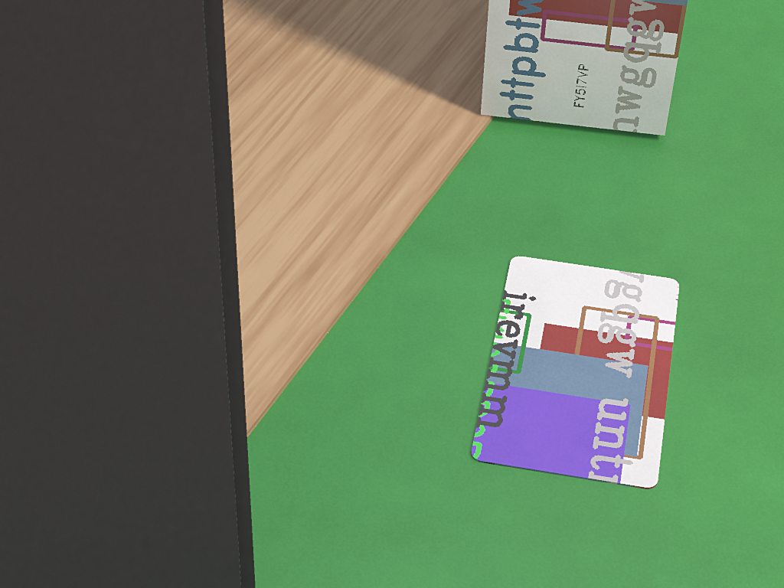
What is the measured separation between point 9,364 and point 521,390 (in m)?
0.202

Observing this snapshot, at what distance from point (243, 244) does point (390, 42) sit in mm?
116

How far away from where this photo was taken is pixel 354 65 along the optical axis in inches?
25.30

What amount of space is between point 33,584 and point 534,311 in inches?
7.68

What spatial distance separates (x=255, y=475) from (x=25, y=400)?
0.140 m

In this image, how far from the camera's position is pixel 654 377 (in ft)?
1.782

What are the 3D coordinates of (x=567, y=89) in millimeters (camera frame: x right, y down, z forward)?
(60, -69, 611)

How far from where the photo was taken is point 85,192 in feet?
1.126

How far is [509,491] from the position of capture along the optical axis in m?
0.512

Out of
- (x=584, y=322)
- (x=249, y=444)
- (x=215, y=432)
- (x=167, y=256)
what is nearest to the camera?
(x=167, y=256)

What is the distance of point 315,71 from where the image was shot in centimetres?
64.0

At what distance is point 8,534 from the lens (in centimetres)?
41.6

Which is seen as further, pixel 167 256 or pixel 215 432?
pixel 215 432

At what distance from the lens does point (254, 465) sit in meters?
0.517

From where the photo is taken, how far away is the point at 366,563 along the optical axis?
49.4 cm

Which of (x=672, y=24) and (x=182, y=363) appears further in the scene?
(x=672, y=24)

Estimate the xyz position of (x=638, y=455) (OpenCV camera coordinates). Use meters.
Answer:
(0.071, 0.047, 0.521)

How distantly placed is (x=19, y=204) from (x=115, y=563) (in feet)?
0.384

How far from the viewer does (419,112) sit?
62.5 centimetres

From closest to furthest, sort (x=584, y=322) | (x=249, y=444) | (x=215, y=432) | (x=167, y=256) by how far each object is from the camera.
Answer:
(x=167, y=256)
(x=215, y=432)
(x=249, y=444)
(x=584, y=322)

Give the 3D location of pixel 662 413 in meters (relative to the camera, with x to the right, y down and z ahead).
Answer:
(0.080, 0.035, 0.533)

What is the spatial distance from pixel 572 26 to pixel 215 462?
24.6 cm

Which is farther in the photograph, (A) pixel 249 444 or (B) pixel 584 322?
(B) pixel 584 322
